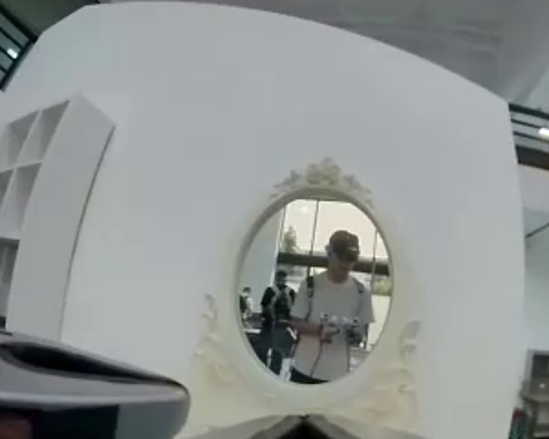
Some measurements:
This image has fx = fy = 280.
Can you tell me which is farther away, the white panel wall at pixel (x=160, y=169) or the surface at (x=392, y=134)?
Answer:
The white panel wall at pixel (x=160, y=169)
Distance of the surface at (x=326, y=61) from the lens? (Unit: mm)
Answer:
Around 1038 millimetres
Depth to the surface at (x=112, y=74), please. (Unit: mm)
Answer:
Around 1501 millimetres
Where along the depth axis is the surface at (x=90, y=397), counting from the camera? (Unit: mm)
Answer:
Around 79 millimetres
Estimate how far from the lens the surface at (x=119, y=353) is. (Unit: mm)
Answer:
Around 877 millimetres
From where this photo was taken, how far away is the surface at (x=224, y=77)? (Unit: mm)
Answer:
Around 1158 millimetres
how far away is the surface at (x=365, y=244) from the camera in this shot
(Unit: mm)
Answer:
Around 777 millimetres
